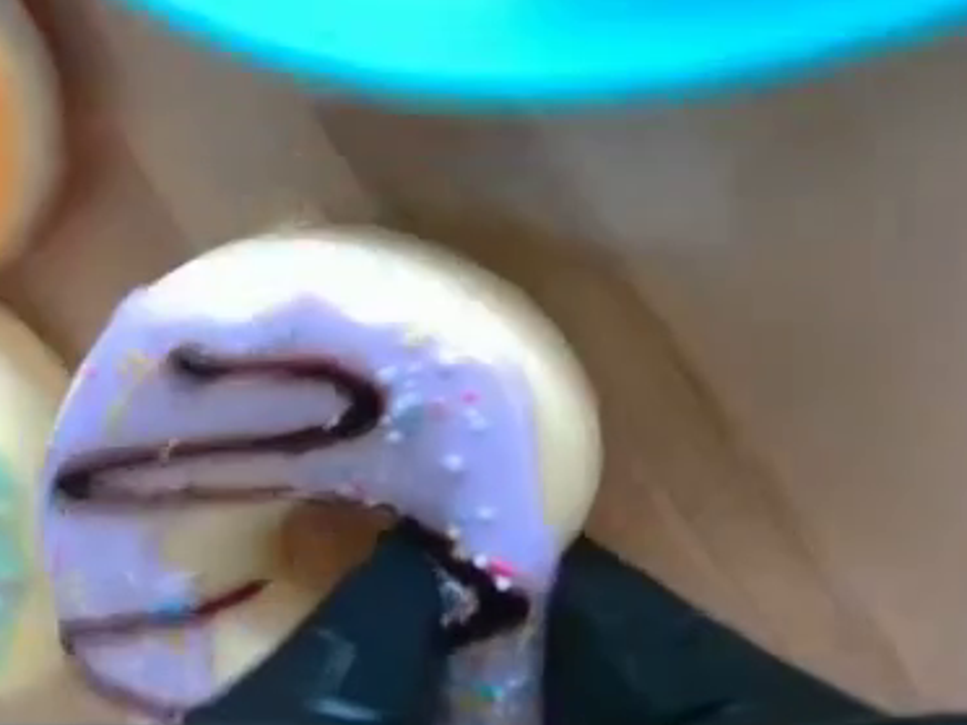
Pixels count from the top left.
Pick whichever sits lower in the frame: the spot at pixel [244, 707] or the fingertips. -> the spot at pixel [244, 707]
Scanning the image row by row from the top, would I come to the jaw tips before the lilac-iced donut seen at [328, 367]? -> no
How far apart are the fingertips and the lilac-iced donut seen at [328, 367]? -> 4 centimetres
